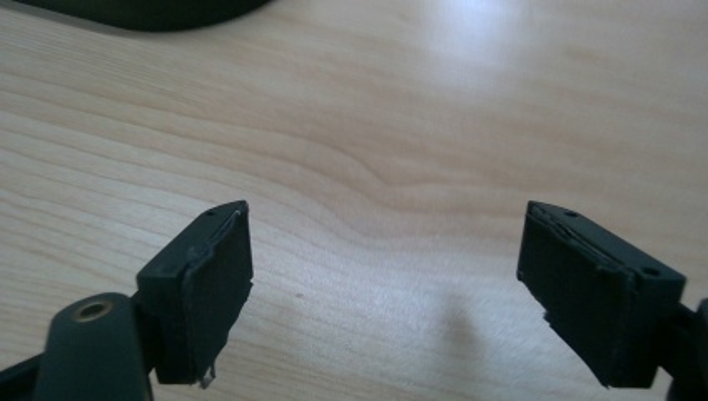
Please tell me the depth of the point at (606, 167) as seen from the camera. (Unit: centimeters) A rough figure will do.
16 cm
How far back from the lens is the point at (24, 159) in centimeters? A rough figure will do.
16 cm
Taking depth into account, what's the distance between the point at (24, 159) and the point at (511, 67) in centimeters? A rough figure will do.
23 cm
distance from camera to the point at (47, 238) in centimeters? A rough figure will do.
14 cm
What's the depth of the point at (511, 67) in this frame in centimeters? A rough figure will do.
19 cm
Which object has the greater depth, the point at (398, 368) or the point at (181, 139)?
the point at (181, 139)
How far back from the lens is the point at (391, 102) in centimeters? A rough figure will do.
17 cm
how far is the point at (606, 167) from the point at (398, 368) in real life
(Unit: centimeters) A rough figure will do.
13 cm
